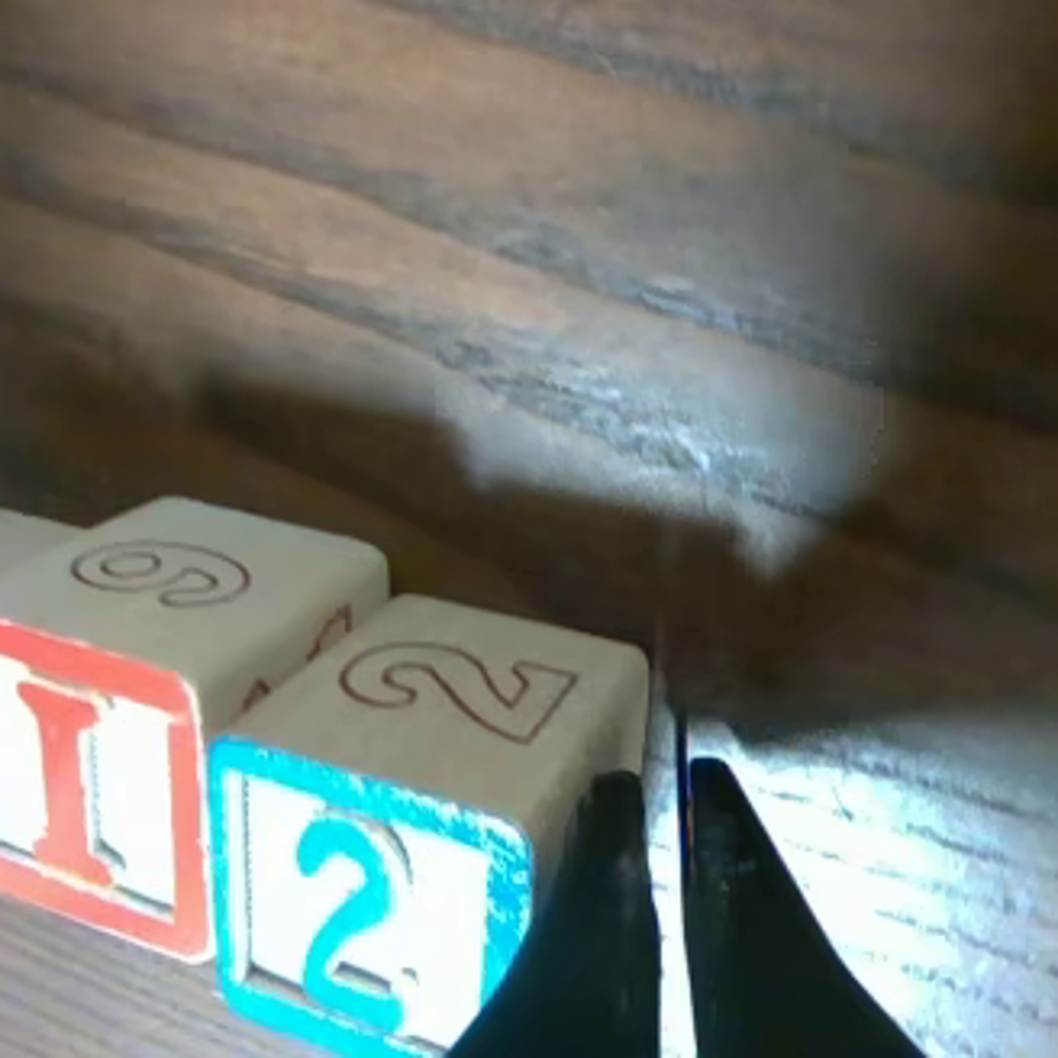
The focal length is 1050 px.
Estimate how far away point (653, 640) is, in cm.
10.5
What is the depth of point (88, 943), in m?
0.15
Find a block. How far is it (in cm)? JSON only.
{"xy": [101, 656], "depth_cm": 8.8}
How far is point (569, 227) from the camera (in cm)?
9.5
